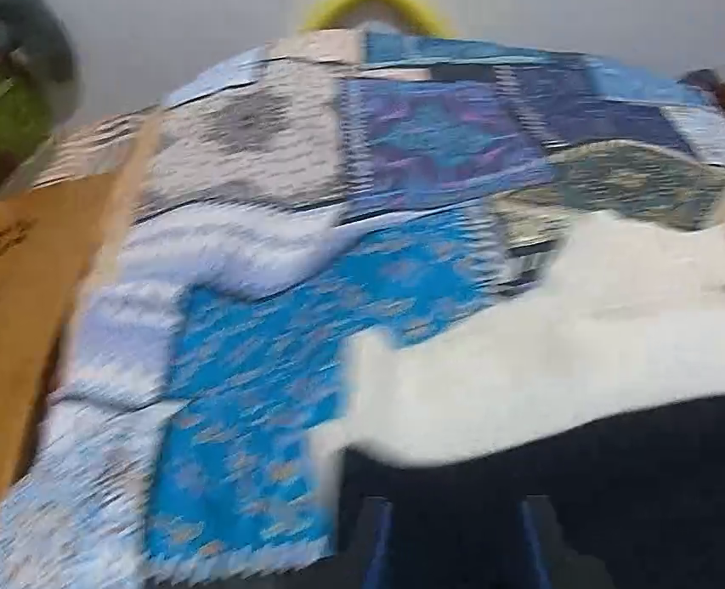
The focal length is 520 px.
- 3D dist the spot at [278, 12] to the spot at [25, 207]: 36 inches.
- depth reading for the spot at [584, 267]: 10 inches.
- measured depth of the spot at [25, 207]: 25 inches.
